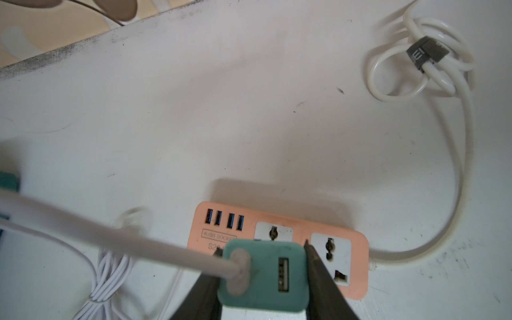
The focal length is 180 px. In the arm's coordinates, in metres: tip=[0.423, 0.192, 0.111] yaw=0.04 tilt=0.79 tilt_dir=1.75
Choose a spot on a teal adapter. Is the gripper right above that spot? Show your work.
Teal adapter: pixel (265, 277)
Where the gripper would land: (261, 259)
Error right in the picture ≈ 0.005 m
Error up in the picture ≈ -0.002 m
Picture right, in the arm's axes = (cos(yaw), sin(yaw)) = (cos(0.04), sin(0.04)) = (0.999, 0.040)
Picture up, in the arm's axes = (-sin(yaw), cos(yaw)) = (-0.040, 0.999)
Move = error right × picture right + error up × picture up = 0.005 × (0.999, 0.040) + (-0.002) × (-0.040, 0.999) = (0.005, -0.002) m
New position = tip + move = (0.423, 0.192) + (0.005, -0.002) = (0.428, 0.190) m
Distance to move = √(0.005² + (-0.002)²) = 0.005 m
Lined up (within 0.02 m)? 0.005 < 0.02, so yes
